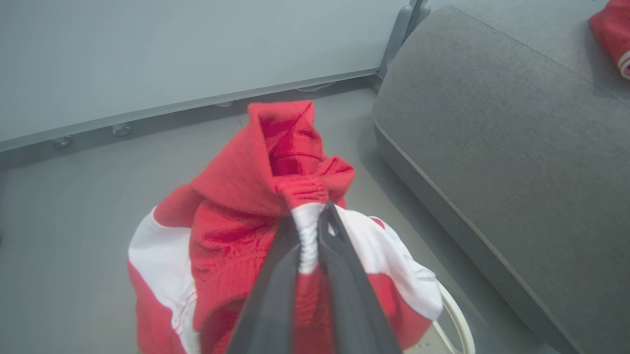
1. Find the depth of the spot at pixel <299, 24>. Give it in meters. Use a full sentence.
Relative to the camera, the spot at pixel <299, 24> sits at a depth of 0.503 meters.
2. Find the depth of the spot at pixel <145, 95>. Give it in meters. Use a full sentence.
Relative to the camera, the spot at pixel <145, 95> sits at a depth of 0.459 meters.
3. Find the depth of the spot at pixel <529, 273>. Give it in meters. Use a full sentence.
Relative to the camera, the spot at pixel <529, 273> sits at a depth of 0.304 meters.
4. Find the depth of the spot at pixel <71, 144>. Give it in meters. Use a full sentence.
Relative to the camera, the spot at pixel <71, 144> sits at a depth of 0.496 meters.
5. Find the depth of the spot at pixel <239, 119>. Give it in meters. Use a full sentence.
Relative to the camera, the spot at pixel <239, 119> sits at a depth of 0.612 meters.
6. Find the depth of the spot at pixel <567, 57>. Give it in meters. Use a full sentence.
Relative to the camera, the spot at pixel <567, 57> sits at a depth of 0.240 meters.
